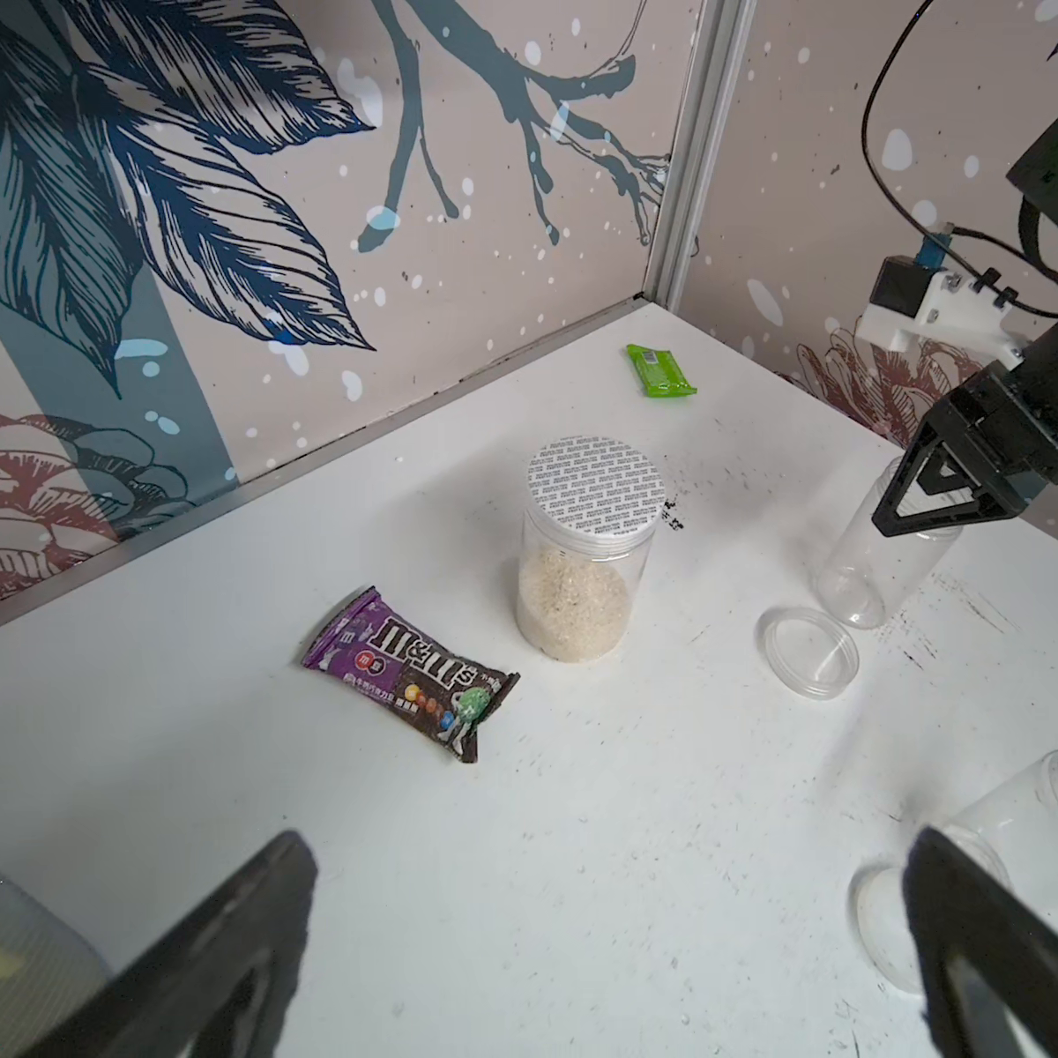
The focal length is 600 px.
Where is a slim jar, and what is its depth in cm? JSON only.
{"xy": [593, 512], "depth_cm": 33.4}
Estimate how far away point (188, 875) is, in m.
0.29
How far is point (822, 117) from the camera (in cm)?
61.0
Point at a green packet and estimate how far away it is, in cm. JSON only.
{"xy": [658, 368], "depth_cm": 65.2}
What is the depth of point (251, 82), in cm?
36.4
